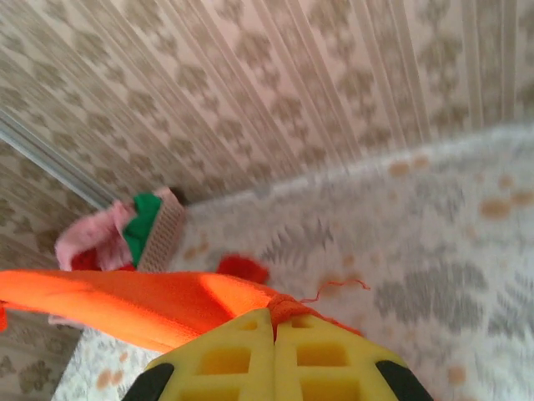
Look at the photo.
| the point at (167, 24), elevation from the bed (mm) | 394 |
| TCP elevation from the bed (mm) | 409 |
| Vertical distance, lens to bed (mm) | 491 |
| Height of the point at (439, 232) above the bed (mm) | 0 |
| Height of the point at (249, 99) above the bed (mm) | 208 |
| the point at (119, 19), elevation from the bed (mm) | 438 |
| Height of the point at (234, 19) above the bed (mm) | 350 |
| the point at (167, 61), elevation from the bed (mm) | 341 |
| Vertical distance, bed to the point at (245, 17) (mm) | 345 |
